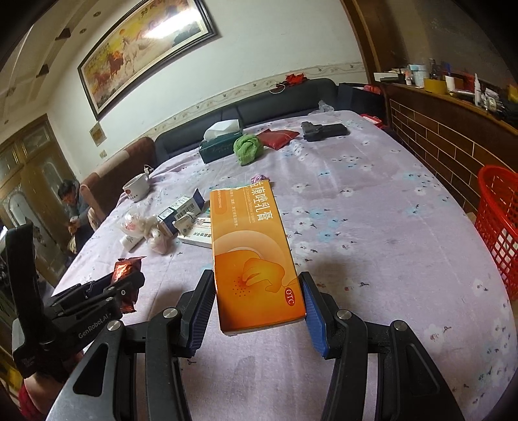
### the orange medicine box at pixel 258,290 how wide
My estimate is 4.5 cm.

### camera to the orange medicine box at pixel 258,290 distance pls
Looks like 10.2 cm.

